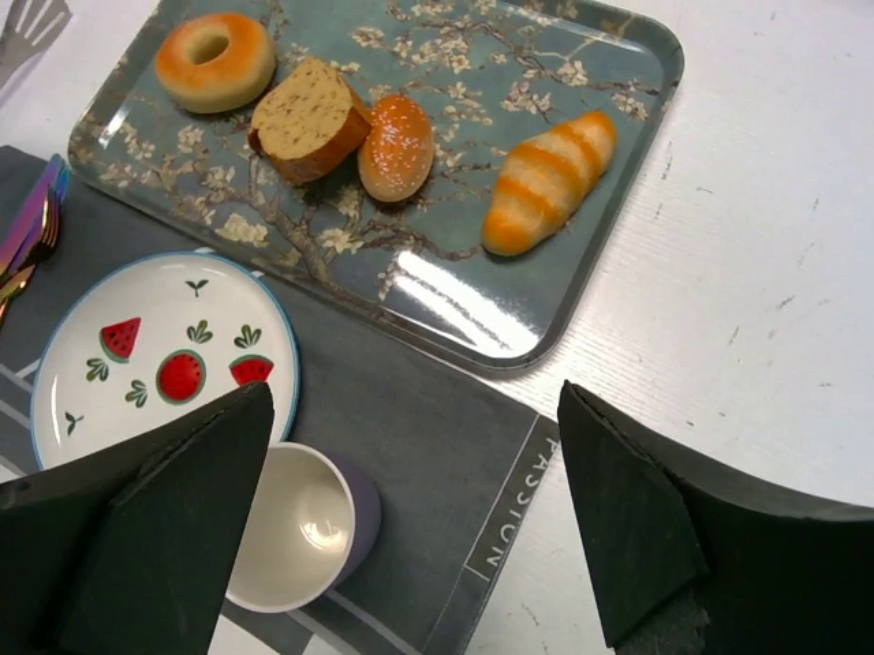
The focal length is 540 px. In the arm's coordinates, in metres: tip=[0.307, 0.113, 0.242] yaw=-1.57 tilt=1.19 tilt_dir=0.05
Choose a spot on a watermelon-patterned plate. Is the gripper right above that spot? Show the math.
Watermelon-patterned plate: at (180, 328)
Where the gripper would land: (467, 455)
Gap right in the image ≈ -0.217 m
Gap up in the image ≈ 0.095 m
Image right, in the arm's axes = (cos(yaw), sin(yaw)) = (cos(-1.57), sin(-1.57)) = (0.001, -1.000)
Image up, in the arm's axes = (-sin(yaw), cos(yaw)) = (1.000, 0.001)
Move = gap right · image right + gap up · image up = -0.217 · (0.001, -1.000) + 0.095 · (1.000, 0.001) = (0.095, 0.217) m
Goal = tip + move = (0.307, 0.113) + (0.095, 0.217) = (0.402, 0.330) m
Length of the move = √(0.095² + 0.217²) = 0.237 m
Lined up (within 0.02 m)? 0.237 ≥ 0.02, so no
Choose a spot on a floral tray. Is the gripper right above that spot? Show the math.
Floral tray: at (499, 71)
Where the gripper would land: (467, 455)
Gap right in the image ≈ 0.030 m
Gap up in the image ≈ 0.305 m
Image right, in the arm's axes = (cos(yaw), sin(yaw)) = (cos(-1.57), sin(-1.57)) = (0.001, -1.000)
Image up, in the arm's axes = (-sin(yaw), cos(yaw)) = (1.000, 0.001)
Move = gap right · image right + gap up · image up = 0.030 · (0.001, -1.000) + 0.305 · (1.000, 0.001) = (0.305, -0.030) m
Goal = tip + move = (0.307, 0.113) + (0.305, -0.030) = (0.612, 0.083) m
Length of the move = √(0.305² + (-0.030)²) = 0.306 m
Lined up (within 0.02 m)? 0.306 ≥ 0.02, so no
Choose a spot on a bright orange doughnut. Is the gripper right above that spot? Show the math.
Bright orange doughnut: at (216, 60)
Where the gripper would land: (467, 455)
Gap right in the image ≈ -0.195 m
Gap up in the image ≈ 0.307 m
Image right, in the arm's axes = (cos(yaw), sin(yaw)) = (cos(-1.57), sin(-1.57)) = (0.001, -1.000)
Image up, in the arm's axes = (-sin(yaw), cos(yaw)) = (1.000, 0.001)
Move = gap right · image right + gap up · image up = -0.195 · (0.001, -1.000) + 0.307 · (1.000, 0.001) = (0.307, 0.195) m
Goal = tip + move = (0.307, 0.113) + (0.307, 0.195) = (0.614, 0.308) m
Length of the move = √(0.307² + 0.195²) = 0.364 m
Lined up (within 0.02 m)? 0.364 ≥ 0.02, so no
